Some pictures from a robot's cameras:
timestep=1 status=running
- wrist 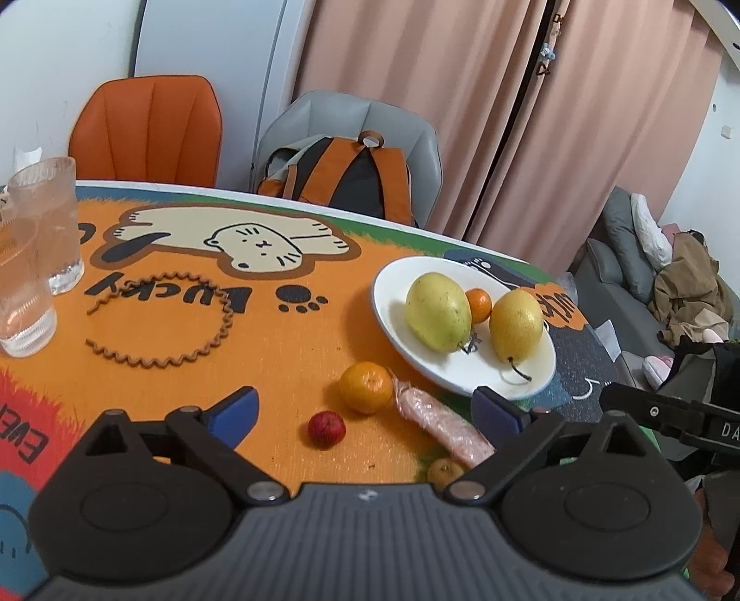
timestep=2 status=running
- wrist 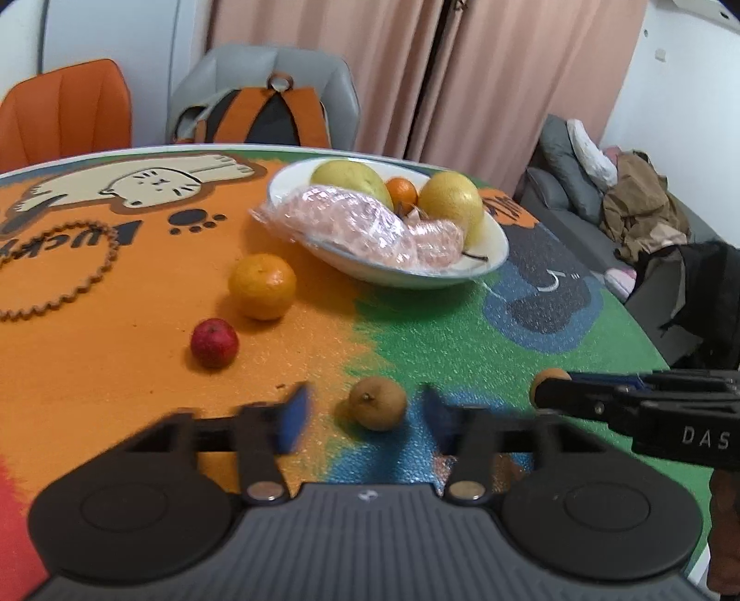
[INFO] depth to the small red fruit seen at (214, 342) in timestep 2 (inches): 6.3
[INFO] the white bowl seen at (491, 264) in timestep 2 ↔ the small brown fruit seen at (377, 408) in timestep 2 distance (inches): 6.1
